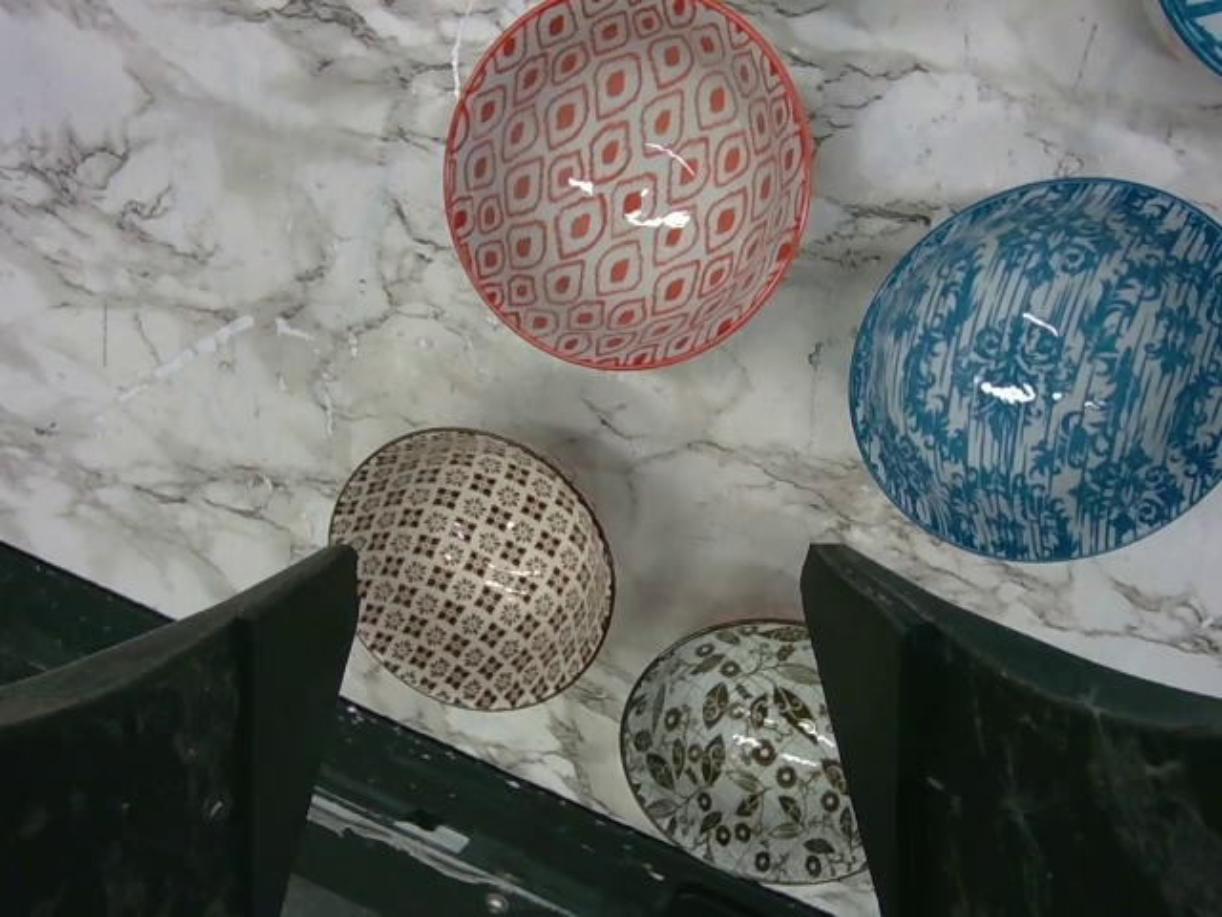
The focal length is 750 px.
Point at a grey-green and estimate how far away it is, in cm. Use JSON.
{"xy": [749, 751], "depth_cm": 33.3}
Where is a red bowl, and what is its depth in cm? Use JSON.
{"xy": [627, 180], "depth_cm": 28.2}
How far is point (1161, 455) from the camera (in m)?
0.242
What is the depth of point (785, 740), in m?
0.331
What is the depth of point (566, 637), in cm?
29.2
